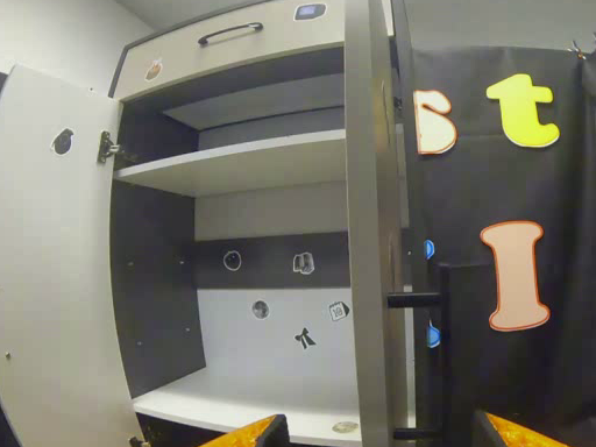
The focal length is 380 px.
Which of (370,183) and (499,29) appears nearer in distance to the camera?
(370,183)

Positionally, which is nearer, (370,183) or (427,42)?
(370,183)

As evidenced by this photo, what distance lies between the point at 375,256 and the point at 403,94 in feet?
1.042

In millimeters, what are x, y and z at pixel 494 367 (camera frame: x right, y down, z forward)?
(477, 405, 769)

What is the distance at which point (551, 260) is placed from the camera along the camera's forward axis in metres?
0.799

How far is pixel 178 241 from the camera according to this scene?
0.738m

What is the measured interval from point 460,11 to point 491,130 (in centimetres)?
60.8

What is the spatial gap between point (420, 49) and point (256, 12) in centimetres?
74.2

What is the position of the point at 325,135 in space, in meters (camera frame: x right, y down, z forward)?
(0.030, -0.121, 0.441)

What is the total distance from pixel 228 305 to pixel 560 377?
0.861 meters

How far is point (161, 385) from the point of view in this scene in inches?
23.94

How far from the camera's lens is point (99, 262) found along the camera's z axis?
564 mm

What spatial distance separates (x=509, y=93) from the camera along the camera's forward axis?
0.922 meters

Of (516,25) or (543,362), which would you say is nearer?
(543,362)

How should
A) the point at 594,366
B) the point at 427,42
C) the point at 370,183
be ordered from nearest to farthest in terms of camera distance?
1. the point at 370,183
2. the point at 594,366
3. the point at 427,42

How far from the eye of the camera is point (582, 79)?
855mm

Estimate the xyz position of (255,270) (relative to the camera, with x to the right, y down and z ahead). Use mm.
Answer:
(-84, 102, 721)

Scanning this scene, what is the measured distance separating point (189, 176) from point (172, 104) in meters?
0.184

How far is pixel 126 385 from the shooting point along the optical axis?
53.8 centimetres

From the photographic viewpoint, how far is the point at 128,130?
0.641 meters

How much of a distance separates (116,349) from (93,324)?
0.208 feet

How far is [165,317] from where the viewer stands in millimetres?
669

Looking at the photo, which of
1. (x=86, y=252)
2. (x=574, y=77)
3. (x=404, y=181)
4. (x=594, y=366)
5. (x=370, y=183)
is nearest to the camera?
(x=370, y=183)
